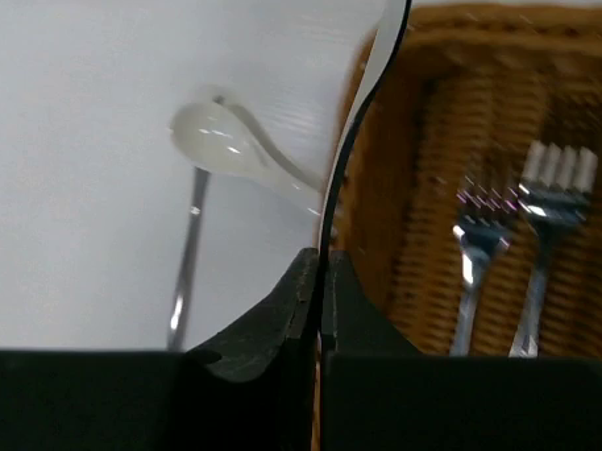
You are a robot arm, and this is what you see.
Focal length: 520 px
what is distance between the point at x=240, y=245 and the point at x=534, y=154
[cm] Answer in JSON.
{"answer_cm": 19.1}
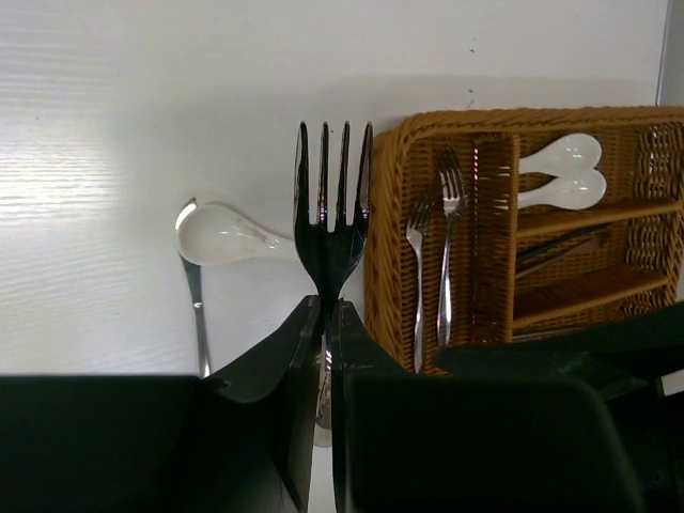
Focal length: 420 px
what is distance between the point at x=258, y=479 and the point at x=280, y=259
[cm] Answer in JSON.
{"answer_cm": 27.6}
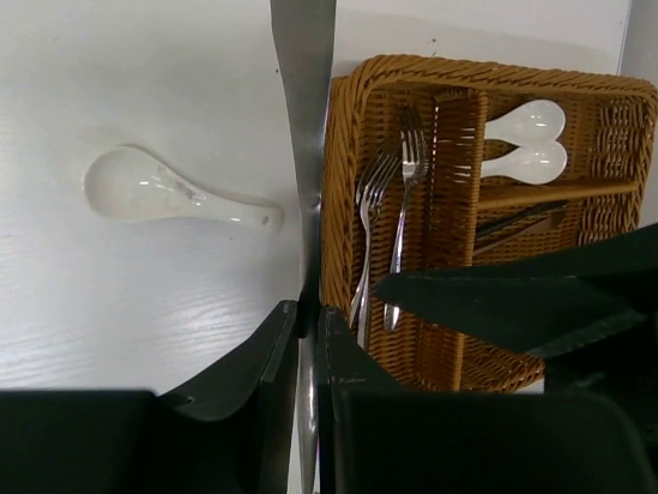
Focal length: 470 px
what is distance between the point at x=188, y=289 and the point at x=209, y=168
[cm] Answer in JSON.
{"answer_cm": 8.1}
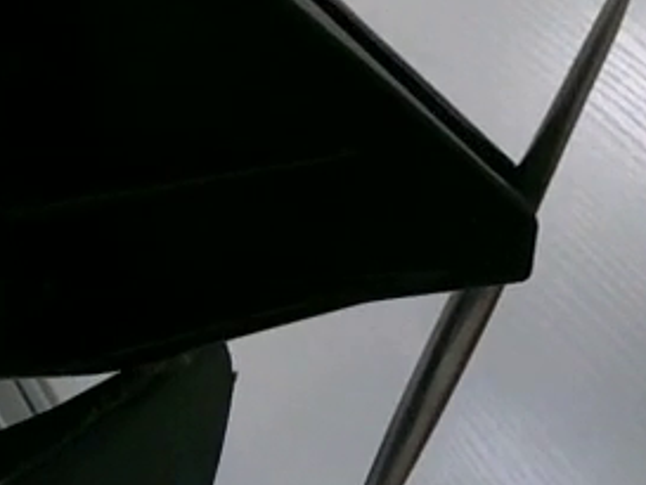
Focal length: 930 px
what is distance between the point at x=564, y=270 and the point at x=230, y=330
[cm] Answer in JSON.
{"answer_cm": 22.9}
